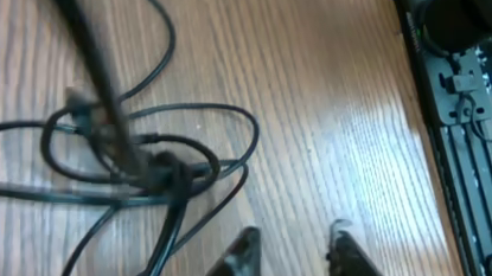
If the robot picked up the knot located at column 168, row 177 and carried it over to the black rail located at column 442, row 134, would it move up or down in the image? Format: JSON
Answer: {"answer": "up"}
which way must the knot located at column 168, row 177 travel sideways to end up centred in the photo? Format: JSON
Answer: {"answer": "right"}
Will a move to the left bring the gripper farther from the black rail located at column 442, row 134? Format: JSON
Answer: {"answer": true}
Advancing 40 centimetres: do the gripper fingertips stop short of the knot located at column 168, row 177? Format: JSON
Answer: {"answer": false}
